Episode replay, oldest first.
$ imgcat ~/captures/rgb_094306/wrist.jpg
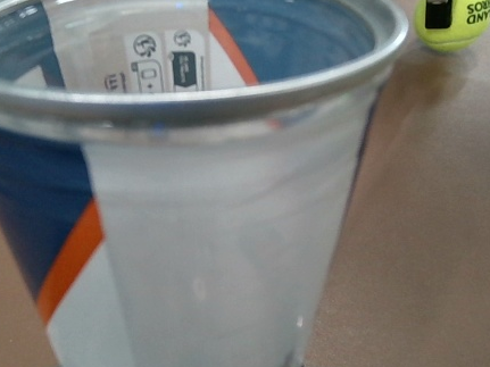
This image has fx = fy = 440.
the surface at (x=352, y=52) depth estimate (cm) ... 11.1
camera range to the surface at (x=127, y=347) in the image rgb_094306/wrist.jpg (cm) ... 8.3
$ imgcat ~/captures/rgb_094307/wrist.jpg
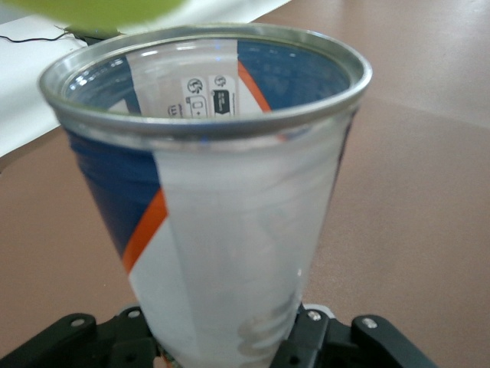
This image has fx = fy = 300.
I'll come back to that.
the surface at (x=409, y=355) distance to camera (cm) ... 8.1
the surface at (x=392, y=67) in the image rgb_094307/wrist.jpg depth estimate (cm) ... 48.6
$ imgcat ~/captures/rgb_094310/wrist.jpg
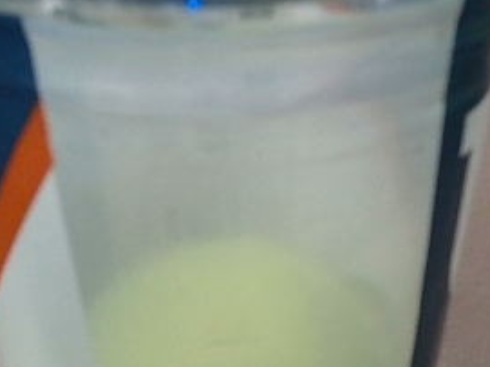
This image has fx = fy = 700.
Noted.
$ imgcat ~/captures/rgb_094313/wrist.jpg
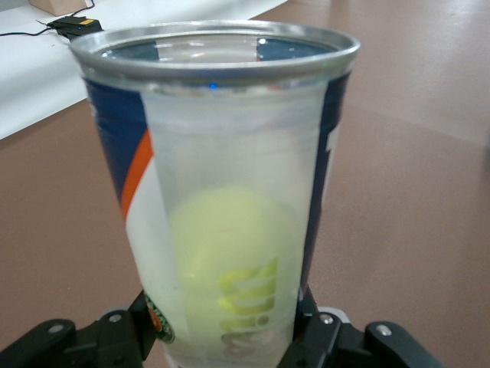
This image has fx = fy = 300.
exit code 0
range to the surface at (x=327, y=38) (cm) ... 21.7
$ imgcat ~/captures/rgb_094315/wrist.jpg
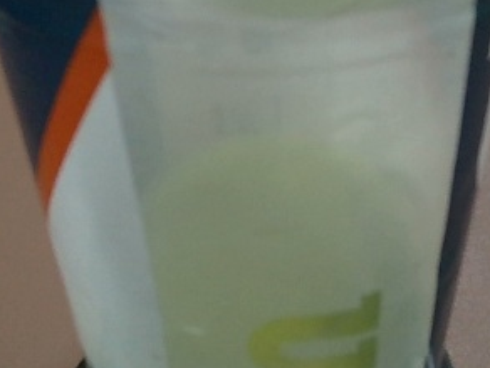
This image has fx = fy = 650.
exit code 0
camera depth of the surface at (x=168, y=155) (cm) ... 8.3
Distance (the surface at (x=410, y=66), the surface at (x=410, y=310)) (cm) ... 4.1
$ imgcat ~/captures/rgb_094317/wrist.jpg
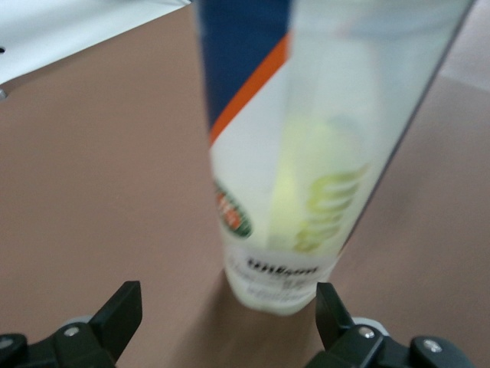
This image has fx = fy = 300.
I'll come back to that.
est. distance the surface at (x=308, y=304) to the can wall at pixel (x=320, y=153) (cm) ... 15.4
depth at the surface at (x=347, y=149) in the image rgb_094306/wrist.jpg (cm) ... 10.0
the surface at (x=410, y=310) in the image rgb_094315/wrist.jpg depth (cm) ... 10.1
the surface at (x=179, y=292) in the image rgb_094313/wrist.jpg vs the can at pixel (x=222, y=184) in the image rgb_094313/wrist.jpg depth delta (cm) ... 2.1
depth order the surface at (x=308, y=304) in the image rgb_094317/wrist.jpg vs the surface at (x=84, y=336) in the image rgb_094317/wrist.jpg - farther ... surface at (x=308, y=304) in the image rgb_094317/wrist.jpg
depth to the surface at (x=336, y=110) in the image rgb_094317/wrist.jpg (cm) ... 8.4
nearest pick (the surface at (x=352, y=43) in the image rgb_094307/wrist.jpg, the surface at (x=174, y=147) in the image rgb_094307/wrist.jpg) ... surface at (x=174, y=147) in the image rgb_094307/wrist.jpg
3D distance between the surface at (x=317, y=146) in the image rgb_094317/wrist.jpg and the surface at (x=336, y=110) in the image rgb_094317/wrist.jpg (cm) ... 1.3
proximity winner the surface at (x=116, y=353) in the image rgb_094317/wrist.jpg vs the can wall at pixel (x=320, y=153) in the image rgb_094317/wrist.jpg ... can wall at pixel (x=320, y=153) in the image rgb_094317/wrist.jpg
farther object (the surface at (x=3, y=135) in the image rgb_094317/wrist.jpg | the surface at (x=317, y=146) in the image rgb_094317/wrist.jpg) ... surface at (x=3, y=135) in the image rgb_094317/wrist.jpg
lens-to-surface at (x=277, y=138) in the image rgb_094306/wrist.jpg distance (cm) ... 6.9
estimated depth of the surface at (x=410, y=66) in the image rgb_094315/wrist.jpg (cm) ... 7.9
